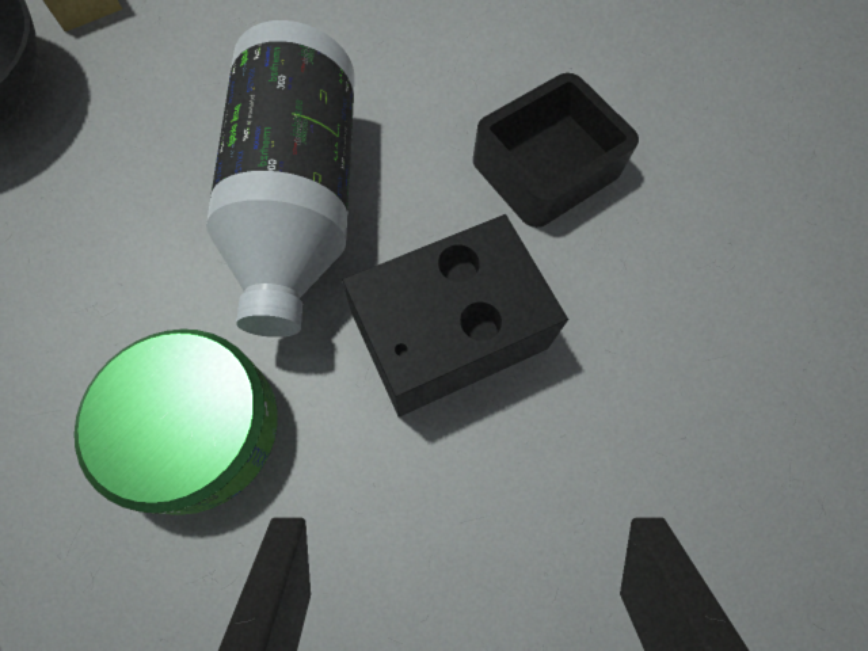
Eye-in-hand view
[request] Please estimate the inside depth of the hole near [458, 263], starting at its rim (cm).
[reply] about 1.3 cm
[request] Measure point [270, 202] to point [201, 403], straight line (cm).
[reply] about 9.7 cm
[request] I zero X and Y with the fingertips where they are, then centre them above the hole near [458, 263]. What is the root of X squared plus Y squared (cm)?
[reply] about 12.9 cm
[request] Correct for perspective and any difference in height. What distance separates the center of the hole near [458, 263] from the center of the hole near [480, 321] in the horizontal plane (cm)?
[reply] about 3.2 cm
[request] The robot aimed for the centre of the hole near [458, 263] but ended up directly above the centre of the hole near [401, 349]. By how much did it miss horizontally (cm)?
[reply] about 5.3 cm
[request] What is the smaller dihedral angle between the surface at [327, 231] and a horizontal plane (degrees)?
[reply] about 68 deg
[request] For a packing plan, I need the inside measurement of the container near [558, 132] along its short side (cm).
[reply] about 5.3 cm
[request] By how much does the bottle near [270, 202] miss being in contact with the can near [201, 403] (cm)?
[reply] about 0.8 cm
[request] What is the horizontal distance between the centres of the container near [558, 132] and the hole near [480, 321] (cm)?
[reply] about 13.5 cm
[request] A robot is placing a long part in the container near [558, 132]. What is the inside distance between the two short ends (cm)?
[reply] about 6.4 cm
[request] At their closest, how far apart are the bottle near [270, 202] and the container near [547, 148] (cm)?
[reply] about 7.2 cm
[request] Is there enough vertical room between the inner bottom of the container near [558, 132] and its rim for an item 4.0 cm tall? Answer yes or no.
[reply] no
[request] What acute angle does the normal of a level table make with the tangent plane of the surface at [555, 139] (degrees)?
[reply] about 90 deg
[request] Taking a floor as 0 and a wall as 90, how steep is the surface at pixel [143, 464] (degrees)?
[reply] about 0 deg
